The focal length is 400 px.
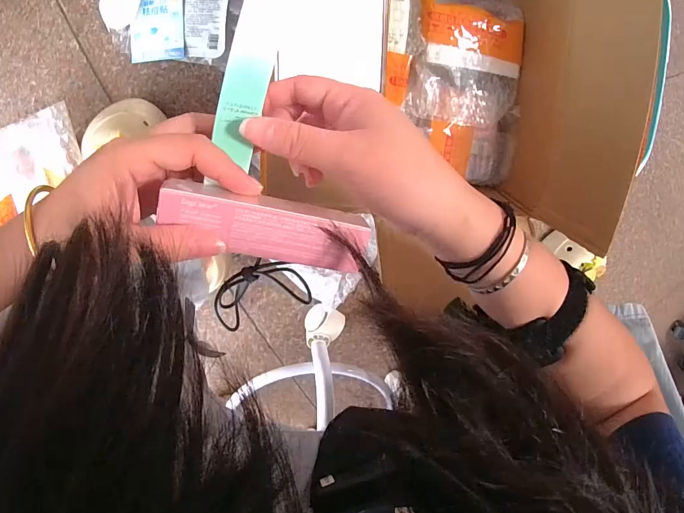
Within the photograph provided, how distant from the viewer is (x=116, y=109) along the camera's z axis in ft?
1.124

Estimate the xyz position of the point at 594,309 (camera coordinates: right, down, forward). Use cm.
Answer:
(15.7, 3.1, 21.0)

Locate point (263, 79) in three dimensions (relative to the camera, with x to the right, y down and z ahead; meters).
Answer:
(-0.038, -0.088, 0.182)

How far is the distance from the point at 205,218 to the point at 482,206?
0.138 meters

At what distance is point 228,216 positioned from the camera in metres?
0.184

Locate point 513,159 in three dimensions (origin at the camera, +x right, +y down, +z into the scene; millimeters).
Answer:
(173, -98, 368)

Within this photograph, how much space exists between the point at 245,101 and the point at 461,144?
0.254 meters

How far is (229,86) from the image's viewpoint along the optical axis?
17.8cm

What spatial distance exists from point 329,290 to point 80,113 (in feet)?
1.318

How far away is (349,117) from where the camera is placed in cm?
19.1

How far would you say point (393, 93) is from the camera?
0.331 m

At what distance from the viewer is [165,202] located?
0.577 feet

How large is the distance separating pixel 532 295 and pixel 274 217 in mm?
150

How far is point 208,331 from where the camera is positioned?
1.865 ft

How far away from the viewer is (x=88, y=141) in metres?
0.342

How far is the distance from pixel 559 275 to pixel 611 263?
659 millimetres

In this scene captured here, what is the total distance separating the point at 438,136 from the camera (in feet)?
1.187
